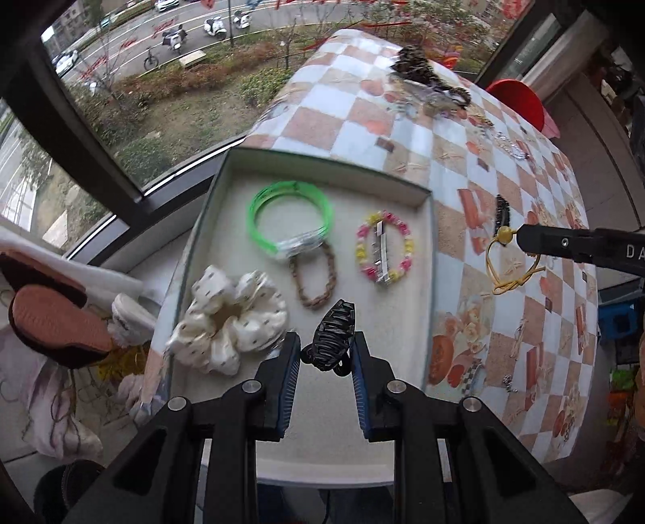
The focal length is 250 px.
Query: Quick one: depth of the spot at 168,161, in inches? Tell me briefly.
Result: In this image, the depth of the spot at 168,161 is roughly 44.0 in.
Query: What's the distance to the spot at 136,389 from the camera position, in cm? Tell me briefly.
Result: Seen from the camera, the spot at 136,389 lies at a depth of 44.6 cm.
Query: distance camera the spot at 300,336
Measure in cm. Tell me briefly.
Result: The spot at 300,336 sits 21.1 cm from the camera.
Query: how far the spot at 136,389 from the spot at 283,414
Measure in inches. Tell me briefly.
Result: The distance of the spot at 136,389 from the spot at 283,414 is about 25.3 in.
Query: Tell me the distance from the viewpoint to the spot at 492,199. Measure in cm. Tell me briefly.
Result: The z-distance from the camera to the spot at 492,199 is 29.7 cm.
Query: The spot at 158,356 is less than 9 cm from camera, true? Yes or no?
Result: No
